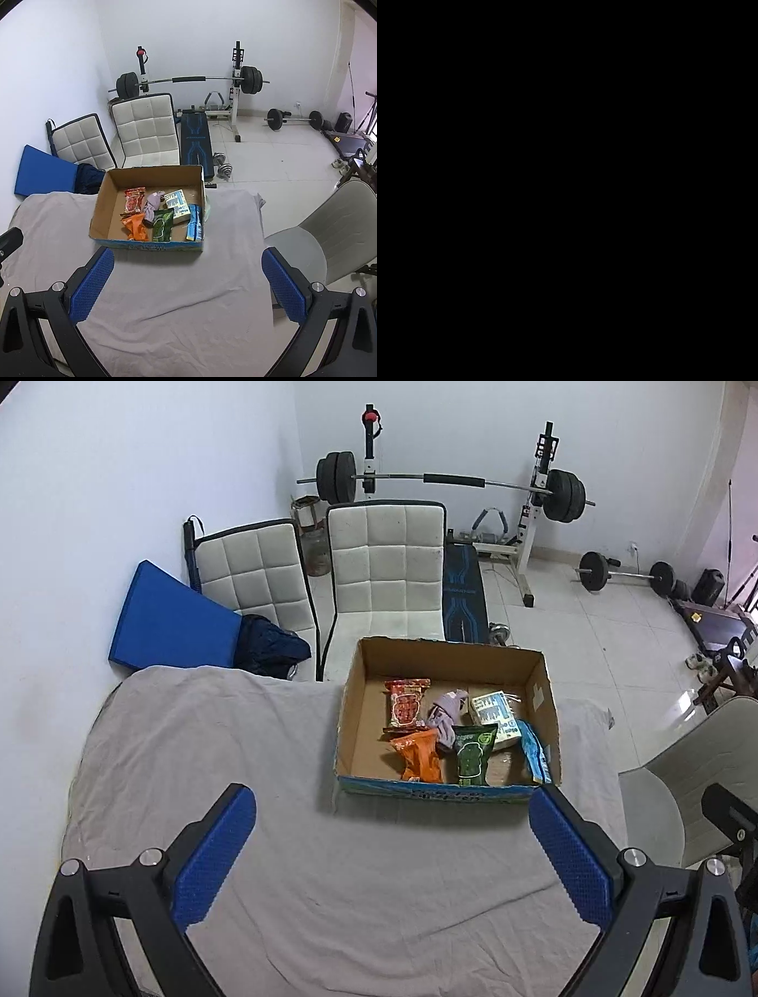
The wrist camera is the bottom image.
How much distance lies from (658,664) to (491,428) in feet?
5.71

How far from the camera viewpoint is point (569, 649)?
1.61 meters

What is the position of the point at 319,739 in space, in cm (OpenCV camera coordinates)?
(-10.6, 8.9, 58.6)

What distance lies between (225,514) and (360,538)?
58.8 cm

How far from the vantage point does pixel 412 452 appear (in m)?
1.62

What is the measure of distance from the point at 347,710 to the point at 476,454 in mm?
1894

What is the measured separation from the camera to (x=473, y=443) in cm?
152.5

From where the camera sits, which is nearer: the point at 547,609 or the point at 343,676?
the point at 343,676

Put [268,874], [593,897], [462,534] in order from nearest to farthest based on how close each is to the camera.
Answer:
[593,897], [268,874], [462,534]

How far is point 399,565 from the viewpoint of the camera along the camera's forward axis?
3.542 ft

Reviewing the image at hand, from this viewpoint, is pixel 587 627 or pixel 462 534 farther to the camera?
pixel 462 534

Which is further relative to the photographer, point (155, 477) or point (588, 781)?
point (155, 477)

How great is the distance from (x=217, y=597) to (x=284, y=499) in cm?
96.7

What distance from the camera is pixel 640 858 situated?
5.9 centimetres

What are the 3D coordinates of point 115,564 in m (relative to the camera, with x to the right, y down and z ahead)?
(-0.669, -0.312, 0.608)

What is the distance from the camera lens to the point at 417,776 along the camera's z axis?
0.50 meters

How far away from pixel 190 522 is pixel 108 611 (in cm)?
43.1

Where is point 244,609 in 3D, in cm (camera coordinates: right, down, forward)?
(-47.6, -27.8, 109.3)

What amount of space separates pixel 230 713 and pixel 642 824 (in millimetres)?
1088

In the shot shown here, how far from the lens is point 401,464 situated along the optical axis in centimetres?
170.3

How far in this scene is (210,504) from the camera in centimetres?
96.3

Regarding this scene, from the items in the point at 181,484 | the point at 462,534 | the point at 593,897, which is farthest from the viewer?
the point at 462,534

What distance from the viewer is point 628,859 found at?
0.198 ft
